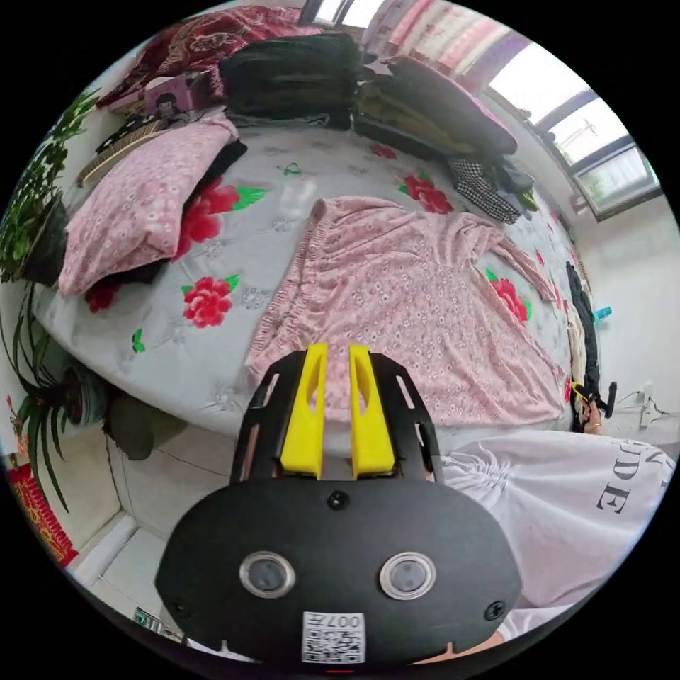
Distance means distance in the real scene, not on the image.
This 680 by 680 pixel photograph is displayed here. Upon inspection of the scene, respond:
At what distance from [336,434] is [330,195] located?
0.392m

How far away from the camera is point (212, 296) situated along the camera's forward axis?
0.771ft

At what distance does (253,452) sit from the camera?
0.062m

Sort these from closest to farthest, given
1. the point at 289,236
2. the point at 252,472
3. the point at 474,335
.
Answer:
the point at 252,472 → the point at 289,236 → the point at 474,335

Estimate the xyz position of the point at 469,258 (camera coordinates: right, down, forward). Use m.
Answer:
(0.267, -0.186, 0.349)

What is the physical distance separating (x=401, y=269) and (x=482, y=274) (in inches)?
8.31

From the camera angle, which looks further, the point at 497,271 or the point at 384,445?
the point at 497,271

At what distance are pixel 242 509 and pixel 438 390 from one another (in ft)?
1.041

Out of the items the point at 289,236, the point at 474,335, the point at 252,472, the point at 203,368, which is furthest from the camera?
the point at 474,335

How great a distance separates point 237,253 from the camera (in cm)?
25.0

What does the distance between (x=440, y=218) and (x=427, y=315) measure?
0.827ft

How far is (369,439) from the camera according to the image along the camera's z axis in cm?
6.9

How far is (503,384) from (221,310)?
555 millimetres

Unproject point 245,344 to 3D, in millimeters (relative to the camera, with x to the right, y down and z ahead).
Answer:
(-125, -2, 238)

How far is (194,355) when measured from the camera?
217 millimetres

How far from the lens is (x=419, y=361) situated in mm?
296

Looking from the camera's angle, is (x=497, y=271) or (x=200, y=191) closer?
(x=200, y=191)

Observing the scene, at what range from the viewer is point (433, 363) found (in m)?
0.304

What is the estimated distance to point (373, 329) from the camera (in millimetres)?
288

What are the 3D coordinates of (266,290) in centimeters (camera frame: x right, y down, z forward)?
(-10.5, -7.7, 25.6)

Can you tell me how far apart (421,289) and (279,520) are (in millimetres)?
350

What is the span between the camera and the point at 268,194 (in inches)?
10.59

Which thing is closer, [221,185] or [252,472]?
[252,472]
